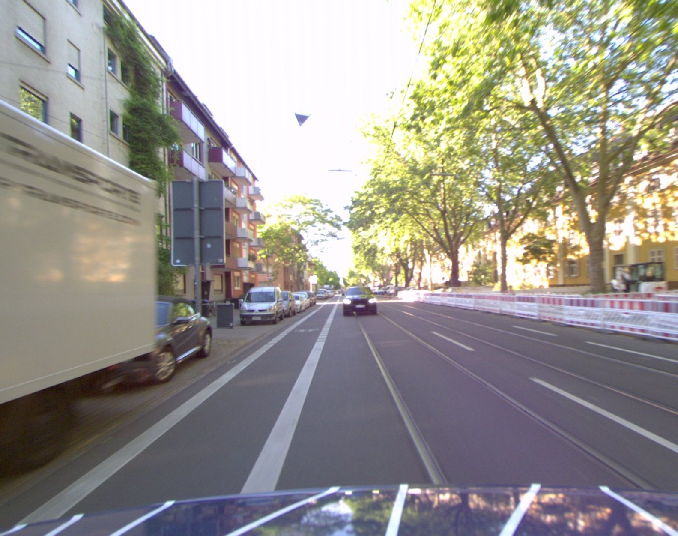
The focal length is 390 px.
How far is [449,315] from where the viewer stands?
2113cm

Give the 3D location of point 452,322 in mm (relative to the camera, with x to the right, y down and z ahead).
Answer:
(5312, 2512, 17036)

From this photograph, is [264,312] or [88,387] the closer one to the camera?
[88,387]

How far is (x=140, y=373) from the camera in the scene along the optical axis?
588cm

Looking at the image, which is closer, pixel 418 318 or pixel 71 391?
pixel 71 391

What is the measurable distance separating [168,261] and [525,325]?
1711 cm

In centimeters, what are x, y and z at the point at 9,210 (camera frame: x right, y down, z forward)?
(-258, -45, 370)

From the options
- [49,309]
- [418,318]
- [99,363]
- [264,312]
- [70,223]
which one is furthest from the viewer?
[418,318]

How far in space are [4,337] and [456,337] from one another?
35.6 feet

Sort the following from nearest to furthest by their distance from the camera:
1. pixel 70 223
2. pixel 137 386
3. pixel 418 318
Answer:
pixel 70 223 < pixel 137 386 < pixel 418 318

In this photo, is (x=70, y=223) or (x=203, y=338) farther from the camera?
(x=203, y=338)

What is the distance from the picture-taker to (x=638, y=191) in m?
27.0

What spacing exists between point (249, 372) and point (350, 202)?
1316 inches

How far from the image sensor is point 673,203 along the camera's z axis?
23710mm

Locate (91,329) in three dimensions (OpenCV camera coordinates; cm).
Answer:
(-259, 69, 474)

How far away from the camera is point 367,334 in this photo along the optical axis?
13.8m

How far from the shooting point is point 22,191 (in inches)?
152

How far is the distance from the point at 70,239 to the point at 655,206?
33539 mm

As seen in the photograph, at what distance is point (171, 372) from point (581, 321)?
46.5ft

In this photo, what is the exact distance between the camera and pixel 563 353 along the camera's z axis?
8.38m

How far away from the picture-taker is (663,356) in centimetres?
761

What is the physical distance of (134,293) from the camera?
18.4 feet

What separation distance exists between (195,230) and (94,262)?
24.6 feet
